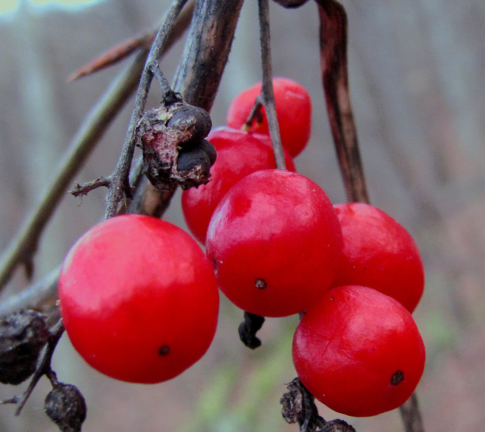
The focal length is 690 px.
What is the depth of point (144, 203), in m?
0.044
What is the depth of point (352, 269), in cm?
4.4
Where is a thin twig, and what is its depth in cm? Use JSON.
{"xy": [42, 364], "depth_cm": 3.7}
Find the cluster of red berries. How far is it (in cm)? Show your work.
Position in the image: (257, 271)
Edge pixels: (66, 258), (422, 286)
Apparent span = √((422 - 66)² + (286 - 258)²) = 357 px
Actual span ≈ 2.0 cm
Depth = focal length × actual span / apparent span = 690 × 2.0 / 357 = 3.9 cm
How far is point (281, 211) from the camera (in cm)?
3.9
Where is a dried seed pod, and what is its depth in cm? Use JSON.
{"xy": [170, 142], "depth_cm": 3.6}
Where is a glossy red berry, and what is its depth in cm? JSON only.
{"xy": [138, 298], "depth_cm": 3.4}
